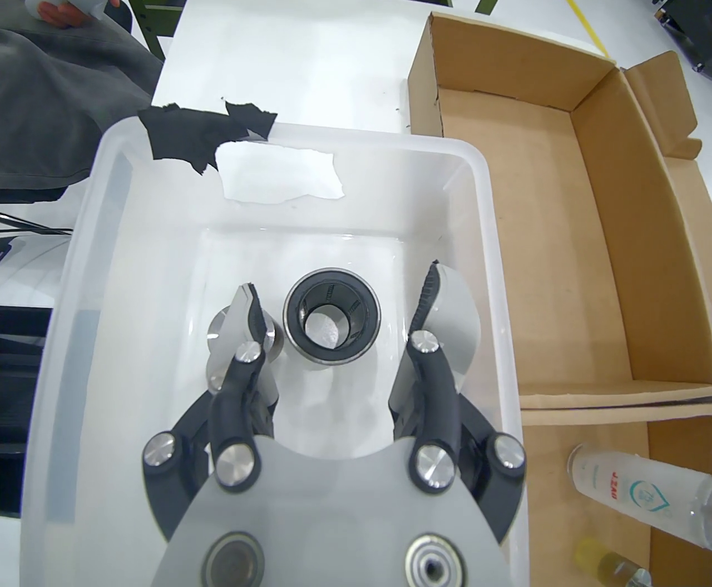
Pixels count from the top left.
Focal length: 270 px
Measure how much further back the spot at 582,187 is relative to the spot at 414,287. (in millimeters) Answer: approximately 53 mm
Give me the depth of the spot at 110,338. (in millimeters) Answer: approximately 129 mm
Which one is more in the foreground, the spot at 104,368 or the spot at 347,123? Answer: the spot at 104,368
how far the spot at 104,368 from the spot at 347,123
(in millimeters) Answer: approximately 271 mm
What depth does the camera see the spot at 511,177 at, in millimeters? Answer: approximately 258 mm
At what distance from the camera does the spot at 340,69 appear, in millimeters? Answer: approximately 281 mm
